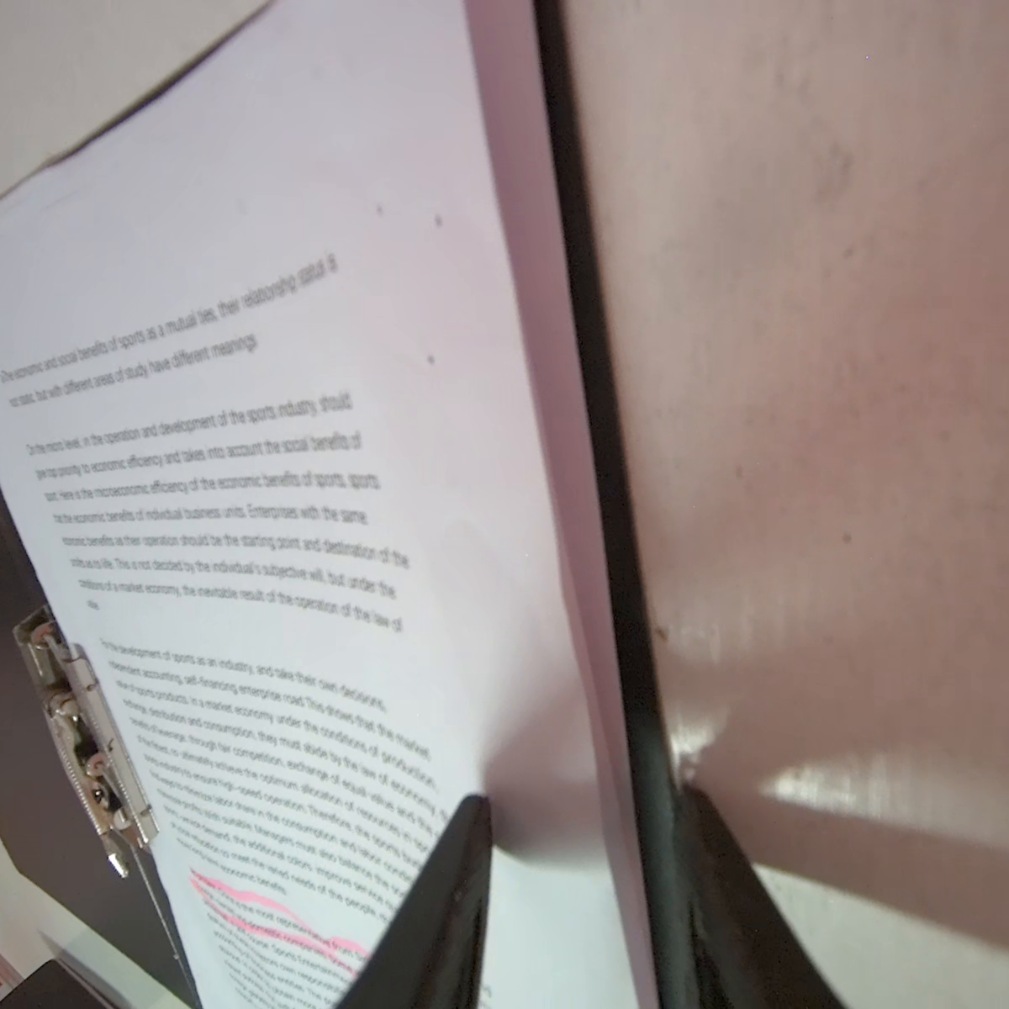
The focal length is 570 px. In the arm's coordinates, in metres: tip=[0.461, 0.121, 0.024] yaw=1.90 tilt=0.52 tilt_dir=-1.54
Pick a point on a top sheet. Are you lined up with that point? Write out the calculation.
Top sheet: at (252, 437)
Going straight down, the gripper lands at: (585, 802)
Error right in the picture ≈ -0.068 m
Error up in the picture ≈ 0.055 m
Picture right, in the arm's axes = (cos(yaw), sin(yaw)) = (cos(1.90), sin(1.90)) = (-0.323, 0.946)
Picture up, in the arm's axes = (-sin(yaw), cos(yaw)) = (-0.946, -0.323)
Move = error right × picture right + error up × picture up = -0.068 × (-0.323, 0.946) + 0.055 × (-0.946, -0.323) = (-0.030, -0.082) m
New position = tip + move = (0.461, 0.121) + (-0.030, -0.082) = (0.431, 0.039) m
Length of the move = √((-0.030)² + (-0.082)²) = 0.087 m
Lined up (within 0.02 m)? 0.087 ≥ 0.02, so no
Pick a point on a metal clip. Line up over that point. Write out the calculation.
Metal clip: at (87, 742)
Going straight down, the gripper lands at: (585, 802)
Error right in the picture ≈ -0.207 m
Error up in the picture ≈ -0.068 m, after correcting for the viewing angle (in raw pixels, the point is above the landing spot)
Picture right, in the arm's axes = (cos(yaw), sin(yaw)) = (cos(1.90), sin(1.90)) = (-0.323, 0.946)
Picture up, in the arm's axes = (-sin(yaw), cos(yaw)) = (-0.946, -0.323)
Move = error right × picture right + error up × picture up = -0.207 × (-0.323, 0.946) + (-0.068) × (-0.946, -0.323) = (0.131, -0.174) m
New position = tip + move = (0.461, 0.121) + (0.131, -0.174) = (0.592, -0.053) m
Length of the move = √(0.131² + (-0.174)²) = 0.218 m
Lined up before moving (within 0.02 m)? 0.218 ≥ 0.02, so no
